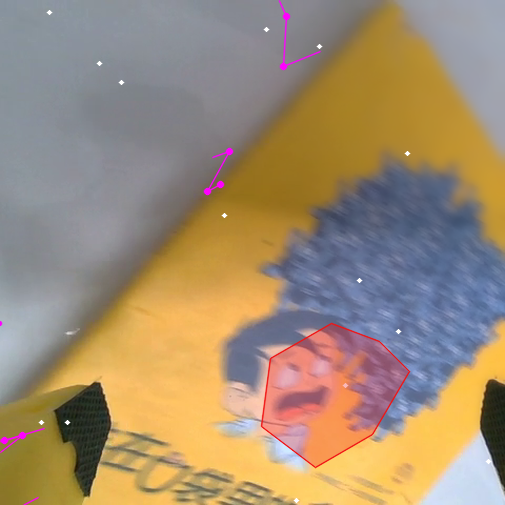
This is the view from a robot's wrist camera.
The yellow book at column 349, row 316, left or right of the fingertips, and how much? right by 2.0 cm
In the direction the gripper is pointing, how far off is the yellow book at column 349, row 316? 4.9 cm
